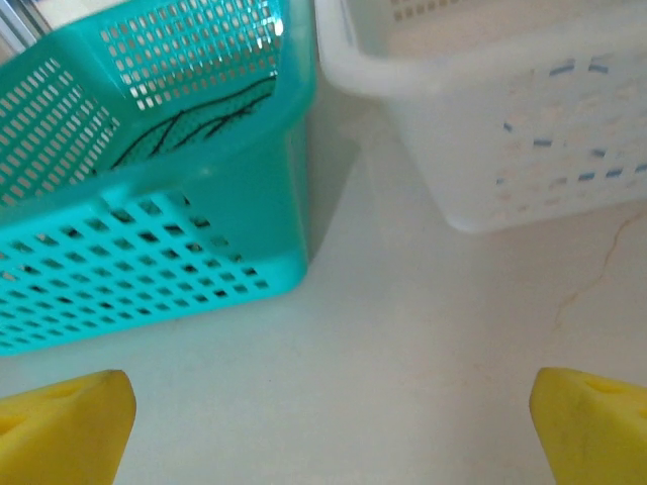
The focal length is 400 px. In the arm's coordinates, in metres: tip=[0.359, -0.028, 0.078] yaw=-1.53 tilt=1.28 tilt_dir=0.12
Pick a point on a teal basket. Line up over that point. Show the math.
Teal basket: pixel (165, 245)
Where the gripper would land: (380, 475)
Gap right in the image ≈ -0.062 m
Gap up in the image ≈ 0.062 m
Image right, in the arm's axes = (cos(yaw), sin(yaw)) = (cos(-1.53), sin(-1.53)) = (0.041, -0.999)
Image up, in the arm's axes = (-sin(yaw), cos(yaw)) = (0.999, 0.041)
Move = gap right × image right + gap up × image up = -0.062 × (0.041, -0.999) + 0.062 × (0.999, 0.041) = (0.059, 0.064) m
New position = tip + move = (0.359, -0.028) + (0.059, 0.064) = (0.418, 0.036) m
Length of the move = √(0.059² + 0.064²) = 0.087 m
Lined up to begin with (within 0.02 m)? 0.087 ≥ 0.02, so no
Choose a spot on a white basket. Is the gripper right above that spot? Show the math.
White basket: pixel (516, 98)
Where the gripper would land: (380, 475)
Gap right in the image ≈ 0.062 m
Gap up in the image ≈ 0.063 m
Image right, in the arm's axes = (cos(yaw), sin(yaw)) = (cos(-1.53), sin(-1.53)) = (0.041, -0.999)
Image up, in the arm's axes = (-sin(yaw), cos(yaw)) = (0.999, 0.041)
Move = gap right × image right + gap up × image up = 0.062 × (0.041, -0.999) + 0.063 × (0.999, 0.041) = (0.065, -0.059) m
New position = tip + move = (0.359, -0.028) + (0.065, -0.059) = (0.424, -0.087) m
Length of the move = √(0.065² + (-0.059)²) = 0.088 m
Lined up (within 0.02 m)? 0.088 ≥ 0.02, so no
